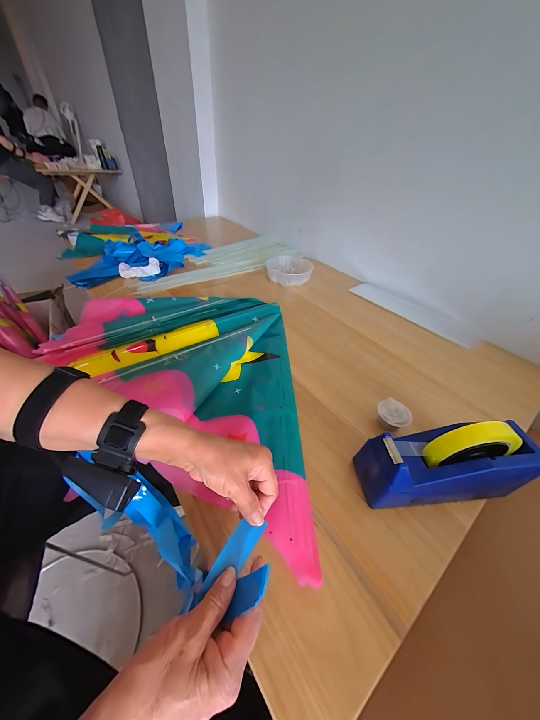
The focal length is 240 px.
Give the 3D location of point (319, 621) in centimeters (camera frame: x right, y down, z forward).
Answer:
(5.0, 26.4, 24.6)

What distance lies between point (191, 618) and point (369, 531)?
218 millimetres

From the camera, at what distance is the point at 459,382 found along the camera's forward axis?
51.3 cm

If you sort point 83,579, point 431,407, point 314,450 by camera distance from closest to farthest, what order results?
point 314,450
point 431,407
point 83,579

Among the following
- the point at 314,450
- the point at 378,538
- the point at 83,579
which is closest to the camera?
the point at 378,538

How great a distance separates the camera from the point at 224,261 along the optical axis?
3.052ft

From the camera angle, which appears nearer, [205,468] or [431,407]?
[205,468]

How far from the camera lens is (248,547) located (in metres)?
0.25

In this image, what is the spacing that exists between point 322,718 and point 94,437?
0.31 meters

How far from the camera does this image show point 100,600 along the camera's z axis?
0.61 m

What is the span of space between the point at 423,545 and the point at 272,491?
0.671 ft

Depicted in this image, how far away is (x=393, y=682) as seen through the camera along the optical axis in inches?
10.34

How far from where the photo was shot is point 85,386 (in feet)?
0.80

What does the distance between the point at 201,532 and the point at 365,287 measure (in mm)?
798

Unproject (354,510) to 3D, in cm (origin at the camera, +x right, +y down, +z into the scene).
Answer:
(11.2, 19.9, 32.2)

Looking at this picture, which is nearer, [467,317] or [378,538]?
[378,538]

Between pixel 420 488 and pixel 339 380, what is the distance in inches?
9.49

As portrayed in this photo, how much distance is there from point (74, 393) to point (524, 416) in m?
0.72

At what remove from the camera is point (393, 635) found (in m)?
0.24

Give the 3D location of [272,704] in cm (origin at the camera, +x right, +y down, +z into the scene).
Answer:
(0.2, 29.4, 20.8)

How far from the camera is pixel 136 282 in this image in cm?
78.8

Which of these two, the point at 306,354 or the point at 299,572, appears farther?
the point at 306,354

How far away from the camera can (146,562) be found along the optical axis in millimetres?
660
